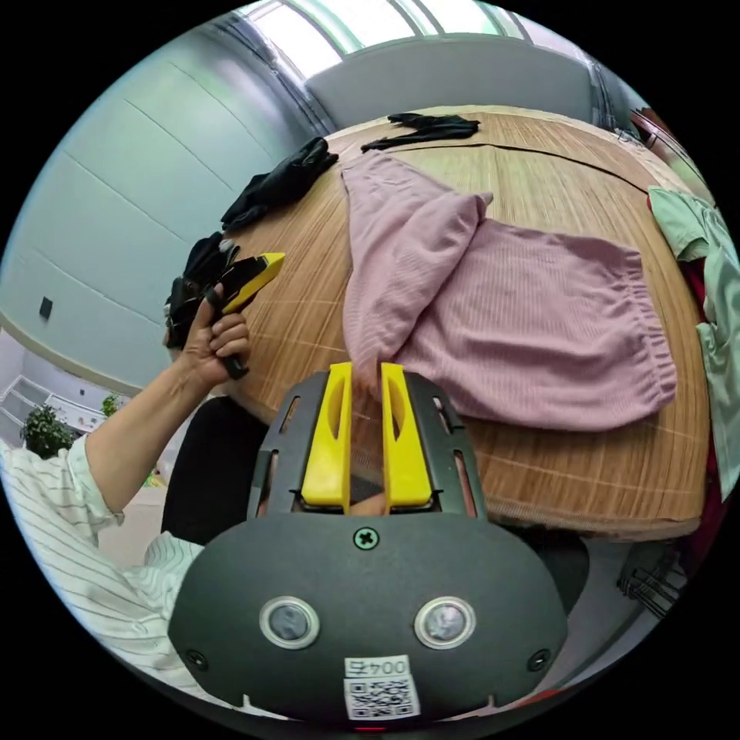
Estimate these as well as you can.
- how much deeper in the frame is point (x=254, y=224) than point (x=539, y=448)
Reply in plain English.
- Taking point (x=539, y=448) as the reference, point (x=254, y=224) is farther away by 484 millimetres.
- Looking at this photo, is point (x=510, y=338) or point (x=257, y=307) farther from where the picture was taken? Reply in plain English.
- When point (x=510, y=338) and point (x=257, y=307) are compared by camera distance, the farther is point (x=257, y=307).
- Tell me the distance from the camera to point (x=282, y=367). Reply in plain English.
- As far as I can tell, point (x=282, y=367) is 304 millimetres from the camera.
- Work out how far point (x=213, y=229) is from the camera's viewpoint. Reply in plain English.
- From the lens, point (x=213, y=229) is about 1103 millimetres away.
